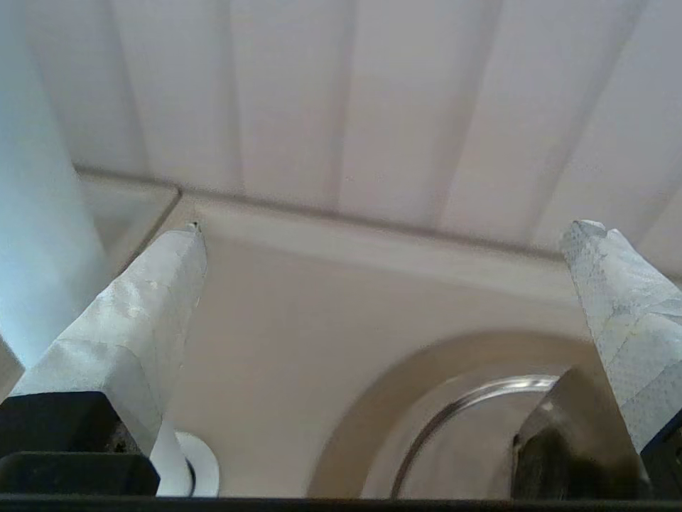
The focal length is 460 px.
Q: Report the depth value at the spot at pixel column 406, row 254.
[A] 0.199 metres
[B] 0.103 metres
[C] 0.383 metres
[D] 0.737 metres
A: C
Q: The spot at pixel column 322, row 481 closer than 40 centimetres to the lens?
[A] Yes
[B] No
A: A
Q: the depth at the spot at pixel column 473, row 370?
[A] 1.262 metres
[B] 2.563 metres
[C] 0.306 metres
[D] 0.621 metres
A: C
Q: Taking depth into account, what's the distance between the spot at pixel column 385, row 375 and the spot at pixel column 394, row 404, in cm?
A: 2.3 centimetres
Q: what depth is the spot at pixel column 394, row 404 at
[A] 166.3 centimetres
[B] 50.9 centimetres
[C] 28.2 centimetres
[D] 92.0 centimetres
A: C
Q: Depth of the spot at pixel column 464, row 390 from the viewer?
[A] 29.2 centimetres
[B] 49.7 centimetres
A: A
